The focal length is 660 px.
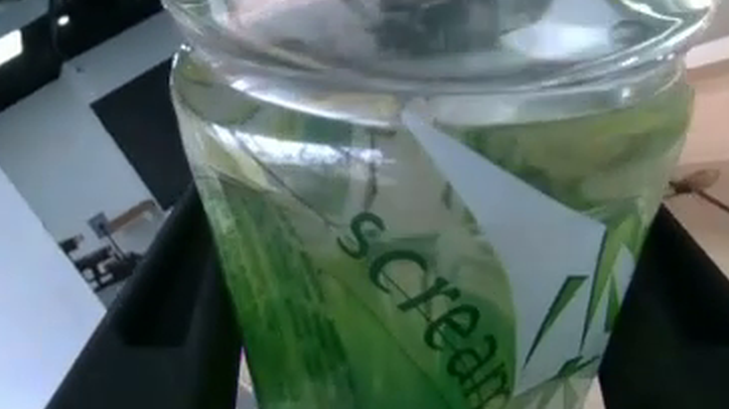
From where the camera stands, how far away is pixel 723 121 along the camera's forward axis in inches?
28.62

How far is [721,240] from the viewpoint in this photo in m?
0.626

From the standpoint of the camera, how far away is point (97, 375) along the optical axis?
78 millimetres

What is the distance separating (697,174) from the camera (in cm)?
76.5

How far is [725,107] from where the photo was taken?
71.2cm

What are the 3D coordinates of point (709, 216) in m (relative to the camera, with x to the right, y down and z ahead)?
(0.354, 0.012, 0.677)

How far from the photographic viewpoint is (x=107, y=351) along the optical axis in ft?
0.266

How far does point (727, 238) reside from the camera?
0.624 meters

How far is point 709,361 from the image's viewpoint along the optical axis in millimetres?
81

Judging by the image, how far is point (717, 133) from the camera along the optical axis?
740 millimetres
